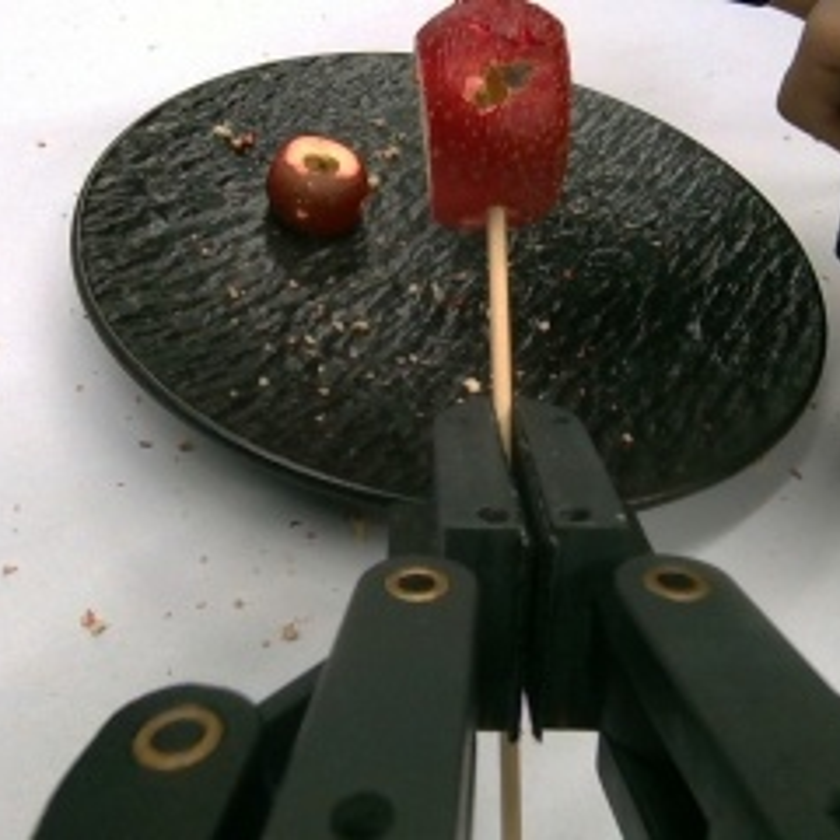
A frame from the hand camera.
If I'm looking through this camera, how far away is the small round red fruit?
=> 225 mm
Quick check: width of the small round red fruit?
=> 29 mm
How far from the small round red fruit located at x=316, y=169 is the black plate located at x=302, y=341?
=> 64 mm
